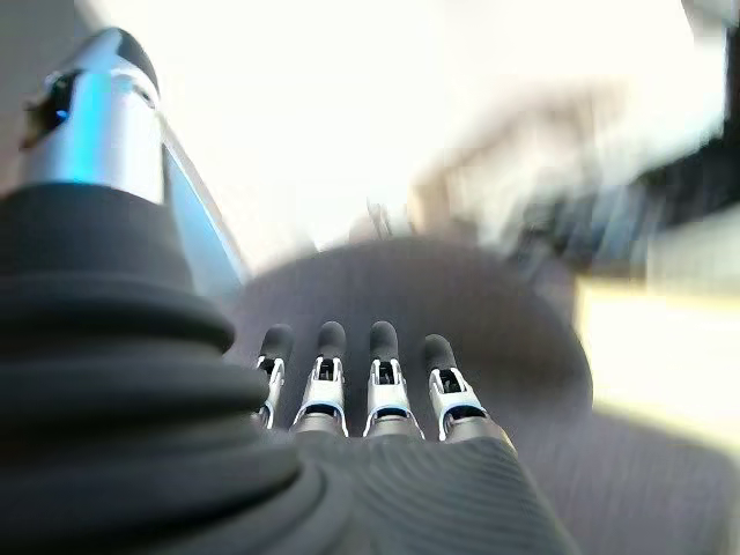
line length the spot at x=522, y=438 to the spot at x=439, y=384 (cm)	57.0
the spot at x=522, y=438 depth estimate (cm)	56.4
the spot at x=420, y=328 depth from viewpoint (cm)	76.6
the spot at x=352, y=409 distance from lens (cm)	78.8
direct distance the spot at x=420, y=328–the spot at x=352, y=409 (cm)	23.1
